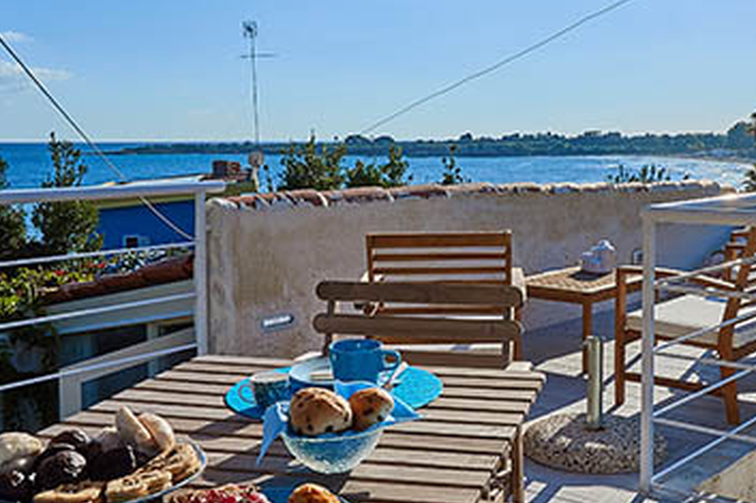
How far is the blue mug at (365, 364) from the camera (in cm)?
206.8
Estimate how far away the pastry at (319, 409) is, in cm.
155.3
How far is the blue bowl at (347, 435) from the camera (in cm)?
154.6
